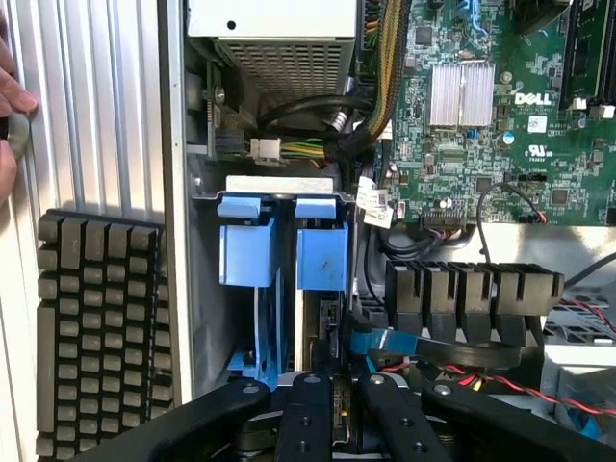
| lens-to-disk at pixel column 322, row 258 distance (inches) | 6 |
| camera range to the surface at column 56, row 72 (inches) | 12 |
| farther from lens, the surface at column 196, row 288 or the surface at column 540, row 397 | surface at column 540, row 397 |
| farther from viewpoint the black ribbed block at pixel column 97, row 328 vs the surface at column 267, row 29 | black ribbed block at pixel column 97, row 328 |
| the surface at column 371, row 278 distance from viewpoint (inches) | 12 |
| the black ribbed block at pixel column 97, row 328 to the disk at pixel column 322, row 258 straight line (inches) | 9 |
